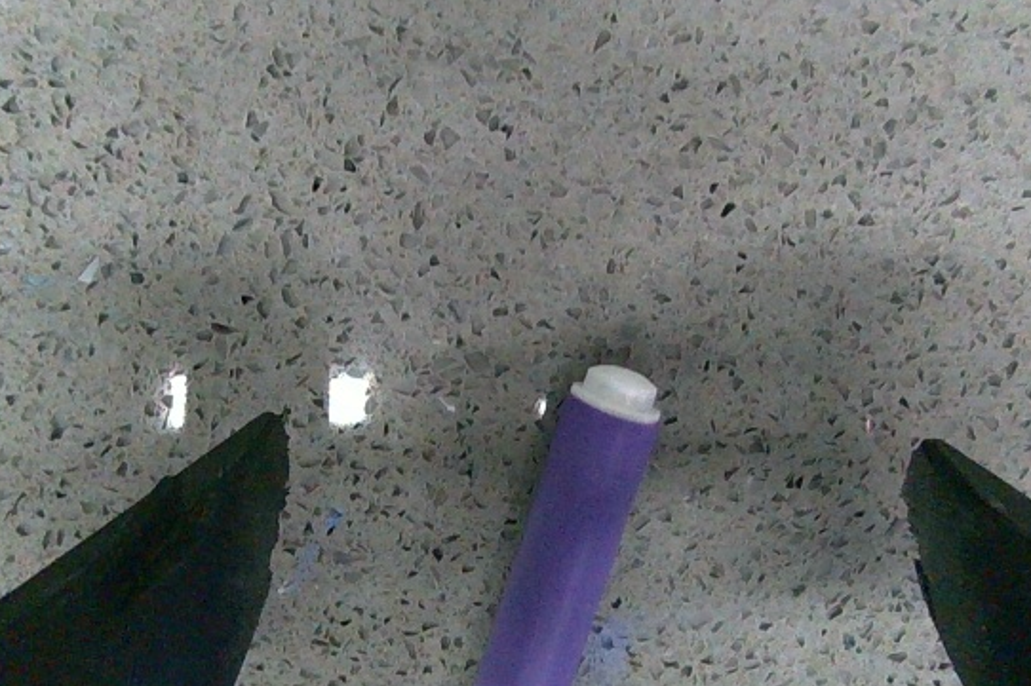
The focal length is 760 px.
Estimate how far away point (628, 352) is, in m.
0.126
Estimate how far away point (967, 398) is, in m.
0.134
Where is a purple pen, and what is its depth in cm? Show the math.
Location: (605, 436)
Edges: (524, 540), (611, 567)
Span in pixels = sqrt((611 - 524)^2 + (567 - 540)^2) = 91 px
True span ≈ 1.4 cm
Distance = focal length * true span / span in pixels = 760 * 1.4 / 91 = 11.7 cm
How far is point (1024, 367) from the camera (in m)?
0.136
